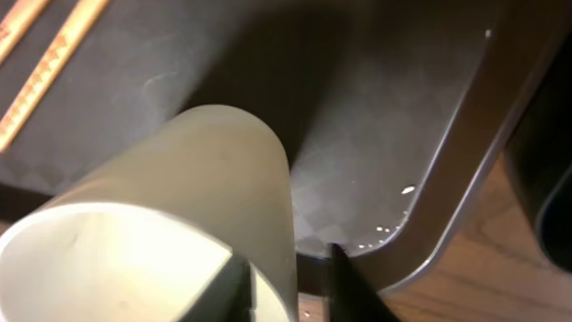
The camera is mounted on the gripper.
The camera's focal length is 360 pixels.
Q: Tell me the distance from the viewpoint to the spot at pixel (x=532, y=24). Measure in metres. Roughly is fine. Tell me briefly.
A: Estimated at 0.12 metres.
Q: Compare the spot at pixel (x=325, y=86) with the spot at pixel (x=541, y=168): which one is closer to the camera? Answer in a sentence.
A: The spot at pixel (x=541, y=168) is nearer the lens.
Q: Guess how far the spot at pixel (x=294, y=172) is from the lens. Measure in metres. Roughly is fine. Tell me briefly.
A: 0.16 metres from the camera.
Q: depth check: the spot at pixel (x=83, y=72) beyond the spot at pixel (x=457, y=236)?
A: no
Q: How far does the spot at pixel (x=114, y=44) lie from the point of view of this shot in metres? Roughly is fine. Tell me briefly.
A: Roughly 0.14 metres from the viewpoint.
